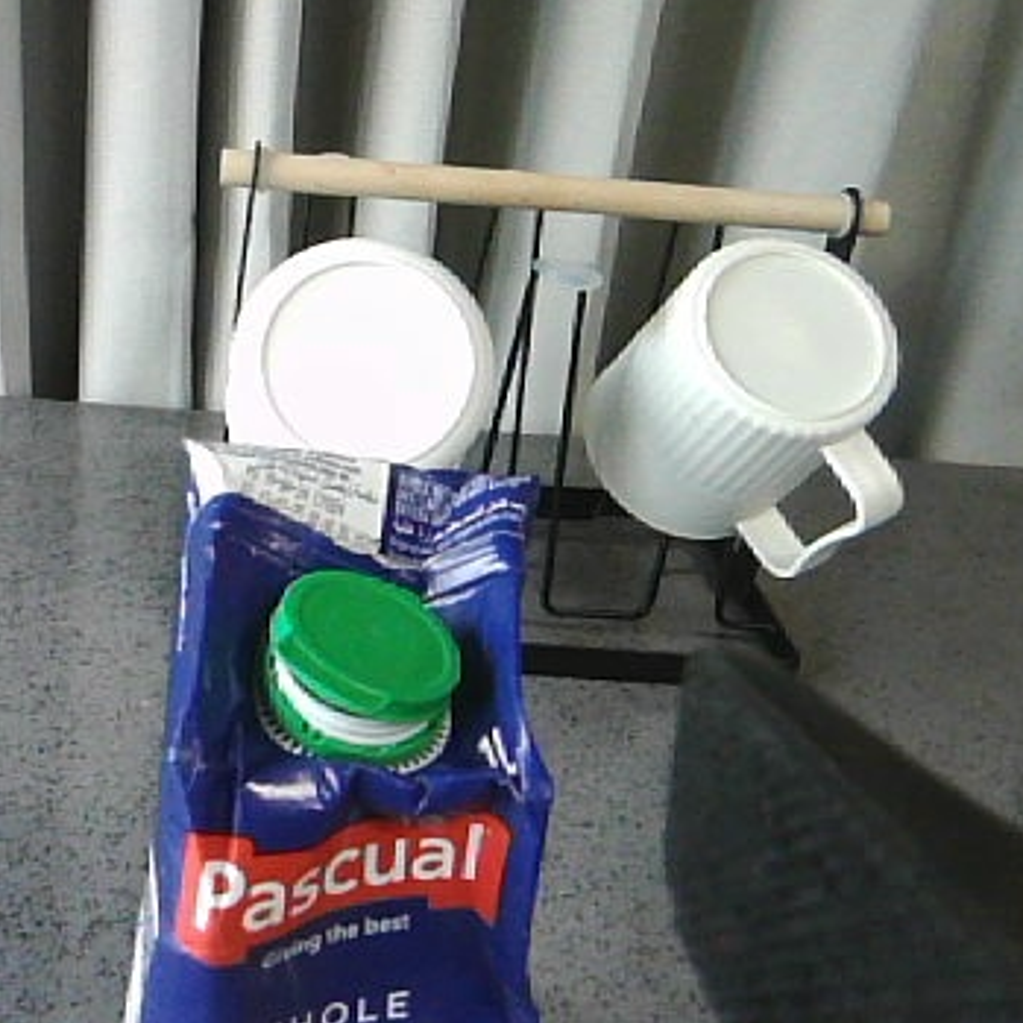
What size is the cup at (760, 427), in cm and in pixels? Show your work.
True size ≈ 11.3 cm
Edges: (669, 532), (877, 296)
Size in pixels = sqrt((877 - 669)^2 + (532 - 296)^2) = 315 px
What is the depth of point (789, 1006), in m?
0.092
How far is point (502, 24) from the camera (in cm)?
65.2
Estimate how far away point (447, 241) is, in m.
0.672
